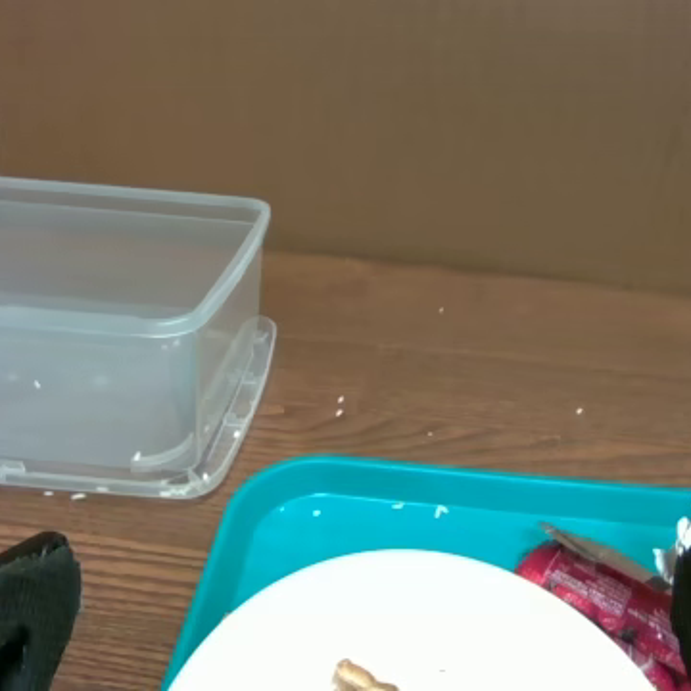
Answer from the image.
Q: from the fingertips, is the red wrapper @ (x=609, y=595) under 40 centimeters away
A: Yes.
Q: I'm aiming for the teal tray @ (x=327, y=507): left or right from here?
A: Left, that's it.
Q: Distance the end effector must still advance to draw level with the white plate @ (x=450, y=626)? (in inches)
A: 4.4 inches along the approach axis.
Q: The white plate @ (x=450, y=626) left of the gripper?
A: No.
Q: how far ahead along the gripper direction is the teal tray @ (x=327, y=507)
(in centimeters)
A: 18.7 centimeters from the fingertips.
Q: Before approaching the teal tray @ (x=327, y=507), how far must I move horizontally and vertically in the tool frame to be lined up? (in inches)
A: The gripper should go 1.0 inches to the left and 5.8 inches down.
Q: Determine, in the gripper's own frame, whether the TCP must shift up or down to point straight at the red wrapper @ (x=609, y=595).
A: It's down in the gripper's frame.
